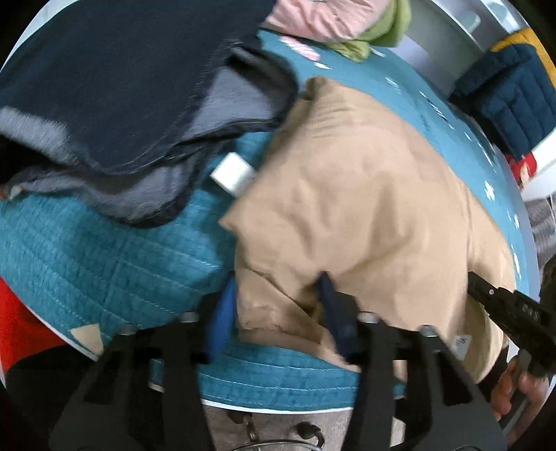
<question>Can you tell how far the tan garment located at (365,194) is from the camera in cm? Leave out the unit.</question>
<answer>11.7</answer>
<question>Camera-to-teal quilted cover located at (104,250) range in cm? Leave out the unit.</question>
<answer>11.3</answer>
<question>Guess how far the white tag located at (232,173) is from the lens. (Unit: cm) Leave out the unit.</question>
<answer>13.7</answer>
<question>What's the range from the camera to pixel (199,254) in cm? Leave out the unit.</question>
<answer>13.7</answer>
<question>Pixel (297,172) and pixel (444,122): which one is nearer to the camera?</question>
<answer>pixel (297,172)</answer>
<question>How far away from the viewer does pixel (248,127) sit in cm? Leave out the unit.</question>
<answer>12.8</answer>
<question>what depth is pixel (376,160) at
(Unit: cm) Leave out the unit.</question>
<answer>12.0</answer>
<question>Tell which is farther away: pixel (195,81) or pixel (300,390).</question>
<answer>pixel (300,390)</answer>
